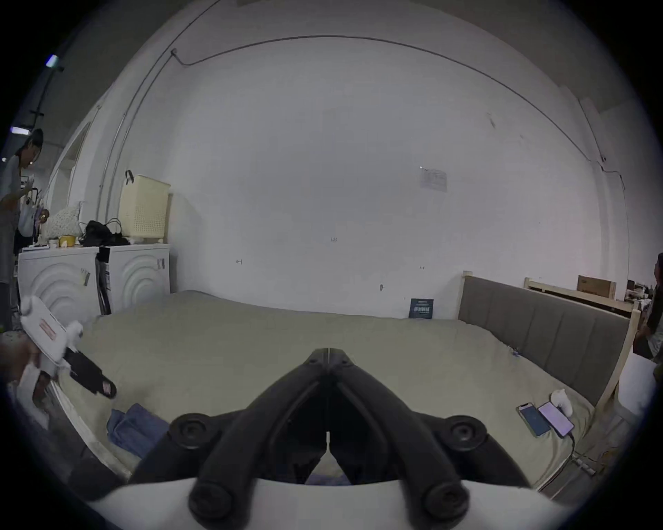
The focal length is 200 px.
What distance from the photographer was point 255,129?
1.190 meters

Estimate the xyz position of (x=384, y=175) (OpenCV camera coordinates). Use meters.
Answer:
(0.355, -0.601, 1.188)

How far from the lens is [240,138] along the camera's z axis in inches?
47.18

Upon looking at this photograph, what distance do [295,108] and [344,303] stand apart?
1.490 metres

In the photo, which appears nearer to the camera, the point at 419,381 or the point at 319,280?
the point at 419,381

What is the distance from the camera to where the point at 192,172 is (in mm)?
1227

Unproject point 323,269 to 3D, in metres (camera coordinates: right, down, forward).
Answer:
(-0.049, 0.025, 1.240)

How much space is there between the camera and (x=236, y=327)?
81.0 centimetres

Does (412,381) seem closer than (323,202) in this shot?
Yes

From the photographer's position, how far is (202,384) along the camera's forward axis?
1.303 feet

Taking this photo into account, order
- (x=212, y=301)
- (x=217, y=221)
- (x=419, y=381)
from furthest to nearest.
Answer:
(x=217, y=221), (x=212, y=301), (x=419, y=381)

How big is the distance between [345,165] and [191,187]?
4.003 ft

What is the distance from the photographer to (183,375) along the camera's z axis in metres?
0.404

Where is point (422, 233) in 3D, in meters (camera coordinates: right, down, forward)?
(0.606, -0.215, 1.203)

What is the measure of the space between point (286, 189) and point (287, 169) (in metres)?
0.149

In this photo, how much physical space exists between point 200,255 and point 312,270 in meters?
0.871

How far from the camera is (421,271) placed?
1.219m

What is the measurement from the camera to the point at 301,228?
4.032ft

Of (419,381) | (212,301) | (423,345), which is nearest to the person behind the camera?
(419,381)

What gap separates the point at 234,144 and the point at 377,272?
4.663 ft

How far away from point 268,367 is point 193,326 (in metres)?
0.443

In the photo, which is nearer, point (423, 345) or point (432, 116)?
point (423, 345)

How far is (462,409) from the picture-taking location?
35.9 centimetres
